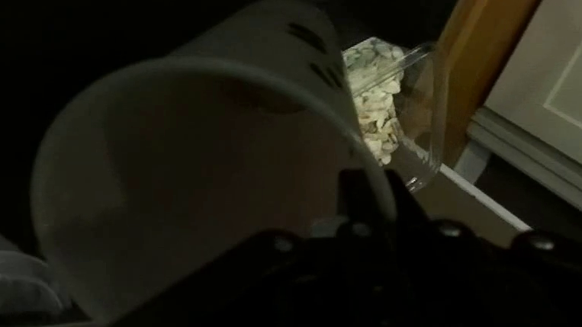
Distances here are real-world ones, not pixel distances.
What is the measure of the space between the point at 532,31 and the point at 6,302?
1943mm

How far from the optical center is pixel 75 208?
0.580ft

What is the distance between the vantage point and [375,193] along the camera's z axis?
14.9 centimetres

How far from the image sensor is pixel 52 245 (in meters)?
0.166

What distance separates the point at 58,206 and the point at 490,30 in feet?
6.278

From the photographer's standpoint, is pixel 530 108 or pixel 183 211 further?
pixel 530 108

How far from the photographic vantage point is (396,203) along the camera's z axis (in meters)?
0.147

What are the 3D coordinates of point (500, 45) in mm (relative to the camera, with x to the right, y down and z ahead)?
(723, -411, 1962)

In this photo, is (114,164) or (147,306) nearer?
(147,306)

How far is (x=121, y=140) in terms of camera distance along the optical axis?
19.7 cm

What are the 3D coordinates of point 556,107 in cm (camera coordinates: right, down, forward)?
(87.2, -18.8, 188.5)

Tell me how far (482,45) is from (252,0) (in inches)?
64.76

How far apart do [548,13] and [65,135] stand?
2022 millimetres

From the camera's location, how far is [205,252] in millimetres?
218

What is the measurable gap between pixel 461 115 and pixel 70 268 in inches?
80.29

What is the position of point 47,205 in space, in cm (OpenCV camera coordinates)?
(-7.2, 1.2, 16.2)

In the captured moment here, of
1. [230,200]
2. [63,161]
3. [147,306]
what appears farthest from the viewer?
[230,200]

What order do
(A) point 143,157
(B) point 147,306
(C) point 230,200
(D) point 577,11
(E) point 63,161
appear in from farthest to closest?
(D) point 577,11 → (C) point 230,200 → (A) point 143,157 → (E) point 63,161 → (B) point 147,306

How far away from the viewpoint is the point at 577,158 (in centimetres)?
184.0

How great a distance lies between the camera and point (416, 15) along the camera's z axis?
1.768ft

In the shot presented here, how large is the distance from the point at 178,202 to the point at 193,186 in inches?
0.46

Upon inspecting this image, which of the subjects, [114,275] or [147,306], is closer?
[147,306]

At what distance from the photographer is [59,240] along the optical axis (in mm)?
169
